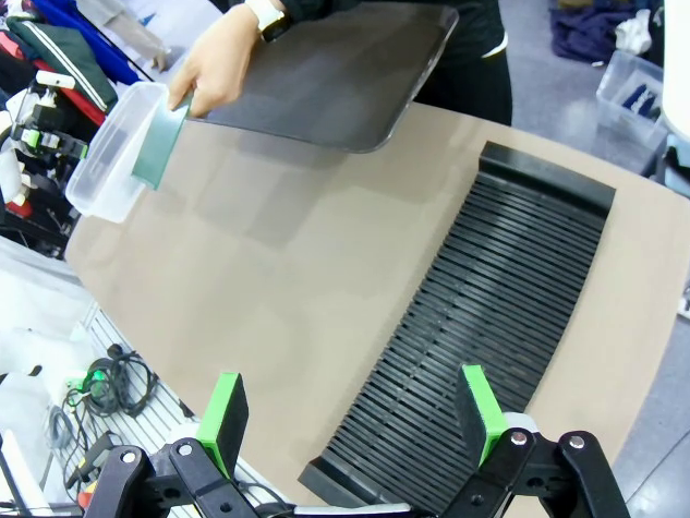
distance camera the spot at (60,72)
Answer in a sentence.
From the lens, the spot at (60,72) is about 47.3 inches away.
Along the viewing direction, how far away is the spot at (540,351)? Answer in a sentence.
The photo places the spot at (540,351) at a depth of 15.5 inches.
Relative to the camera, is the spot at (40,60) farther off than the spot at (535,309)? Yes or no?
Yes.
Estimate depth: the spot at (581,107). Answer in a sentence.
From where the picture was taken, the spot at (581,107) is about 57.7 inches away.
